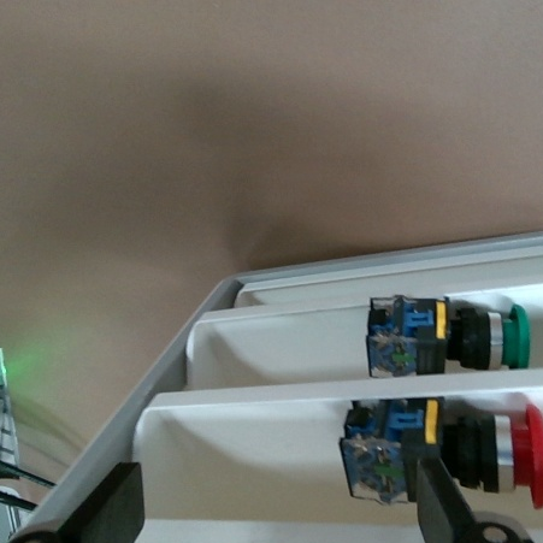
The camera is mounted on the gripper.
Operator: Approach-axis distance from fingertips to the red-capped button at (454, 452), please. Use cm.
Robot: 1.1 cm.
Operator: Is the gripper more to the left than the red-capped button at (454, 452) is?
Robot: Yes.
